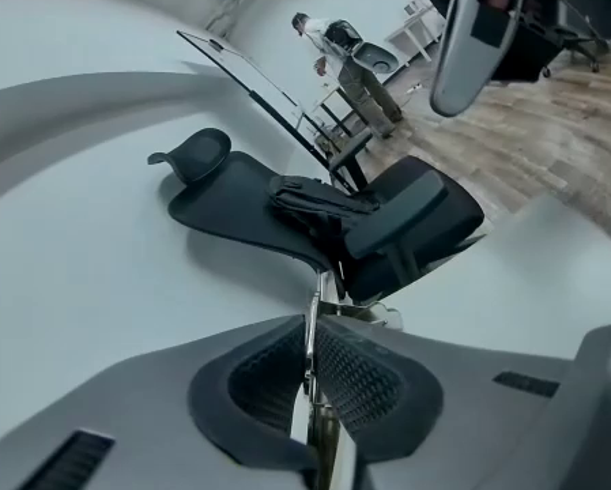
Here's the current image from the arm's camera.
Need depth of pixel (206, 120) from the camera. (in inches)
39.6 inches or so.
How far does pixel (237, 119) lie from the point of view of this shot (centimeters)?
134.5 centimeters, roughly.
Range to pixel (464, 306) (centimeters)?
About 12.3 centimeters.
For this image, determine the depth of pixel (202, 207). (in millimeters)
Looks like 536 millimeters.
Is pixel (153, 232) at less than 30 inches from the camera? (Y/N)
Y
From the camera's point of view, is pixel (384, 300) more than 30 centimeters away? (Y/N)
N
